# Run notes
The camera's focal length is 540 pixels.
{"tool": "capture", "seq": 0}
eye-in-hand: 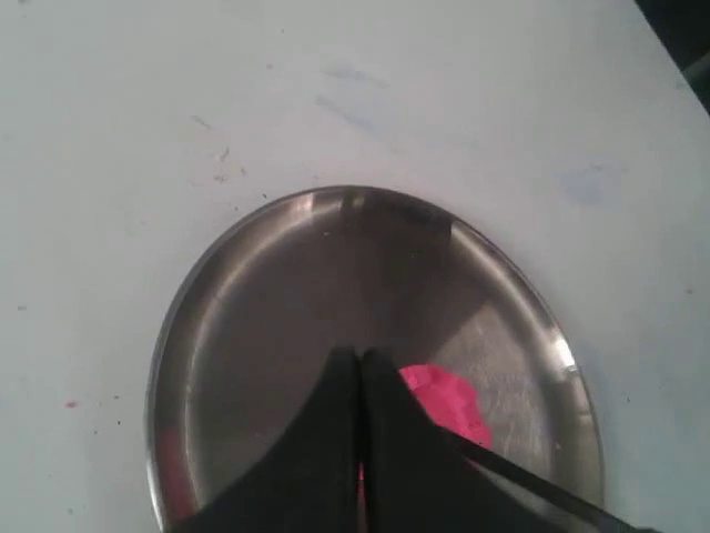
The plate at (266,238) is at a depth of 29.6 cm.
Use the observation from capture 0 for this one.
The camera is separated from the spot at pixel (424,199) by 37.0 cm.
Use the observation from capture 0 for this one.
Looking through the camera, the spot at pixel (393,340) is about 30.4 cm away.
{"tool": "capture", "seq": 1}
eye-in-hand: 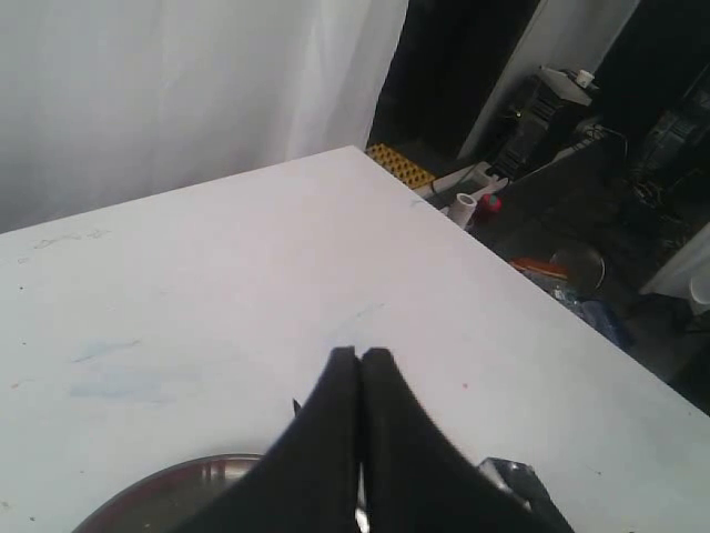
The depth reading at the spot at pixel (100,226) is 58.1 cm.
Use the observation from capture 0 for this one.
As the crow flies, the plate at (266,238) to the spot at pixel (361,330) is 7.2 cm.
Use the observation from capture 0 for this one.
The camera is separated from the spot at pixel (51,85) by 30.2 cm.
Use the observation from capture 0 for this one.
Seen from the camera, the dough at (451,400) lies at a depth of 30.0 cm.
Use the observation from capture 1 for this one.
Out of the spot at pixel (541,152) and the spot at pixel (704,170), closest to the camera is the spot at pixel (541,152).
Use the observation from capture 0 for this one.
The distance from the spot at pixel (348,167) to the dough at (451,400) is 15.6 cm.
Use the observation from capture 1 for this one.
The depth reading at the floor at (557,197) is 267.1 cm.
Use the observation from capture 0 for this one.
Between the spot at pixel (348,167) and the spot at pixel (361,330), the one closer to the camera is the spot at pixel (361,330).
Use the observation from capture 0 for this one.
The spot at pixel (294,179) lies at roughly 33.5 cm from the camera.
